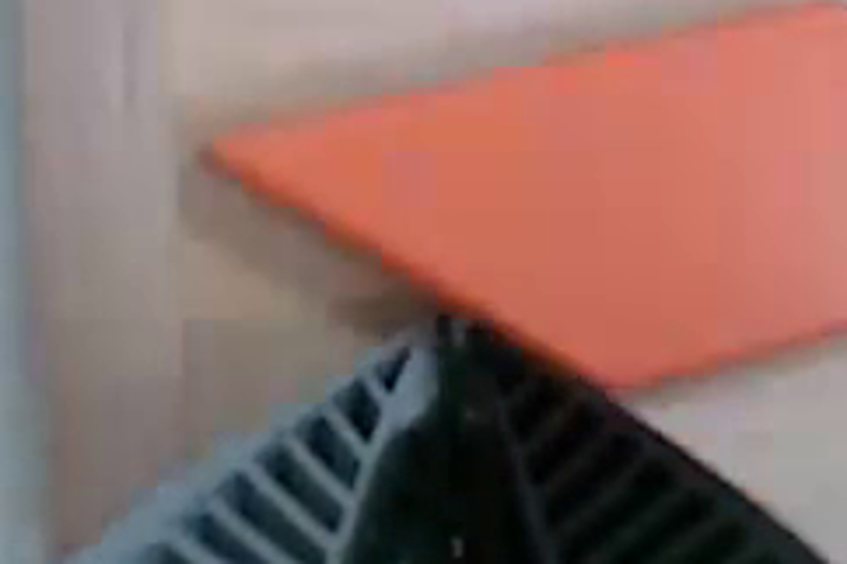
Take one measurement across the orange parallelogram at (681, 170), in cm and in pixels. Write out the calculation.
Actual size ≈ 2.9 cm
Edges: (649, 31), (728, 366)
Size in pixels = √((728 − 649)² + (366 − 31)²) = 344 px
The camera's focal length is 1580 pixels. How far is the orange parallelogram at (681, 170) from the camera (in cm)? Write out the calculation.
Depth = focal length × actual size ÷ size in pixels = 1580 × 2.9 ÷ 344 = 13.3 cm
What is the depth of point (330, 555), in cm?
10.2
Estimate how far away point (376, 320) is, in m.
0.136
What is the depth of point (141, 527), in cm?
10.2
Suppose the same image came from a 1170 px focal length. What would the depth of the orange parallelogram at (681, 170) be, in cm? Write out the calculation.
Depth = focal length × actual size ÷ size in pixels = 1170 × 2.9 ÷ 344 = 9.9 cm
